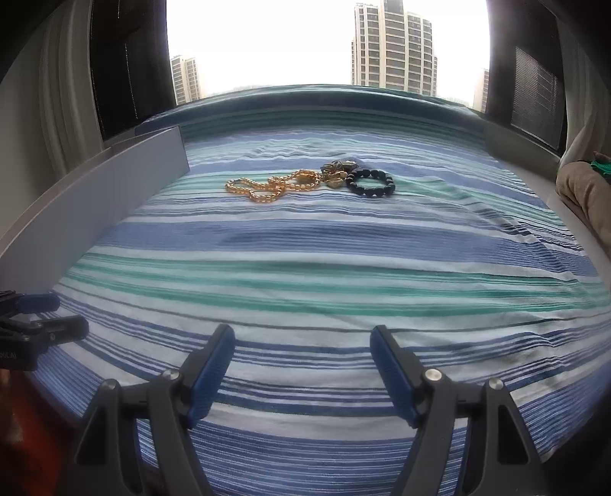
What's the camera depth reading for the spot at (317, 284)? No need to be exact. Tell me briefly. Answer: 0.19 m or so.
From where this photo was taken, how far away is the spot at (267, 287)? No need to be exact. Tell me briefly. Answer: It's about 0.19 m away.
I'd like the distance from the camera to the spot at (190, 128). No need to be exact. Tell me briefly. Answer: Close to 0.62 m.
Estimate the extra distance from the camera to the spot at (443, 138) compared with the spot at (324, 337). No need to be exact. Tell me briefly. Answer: Approximately 0.43 m.
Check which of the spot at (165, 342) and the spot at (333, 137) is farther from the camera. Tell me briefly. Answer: My answer is the spot at (333, 137).
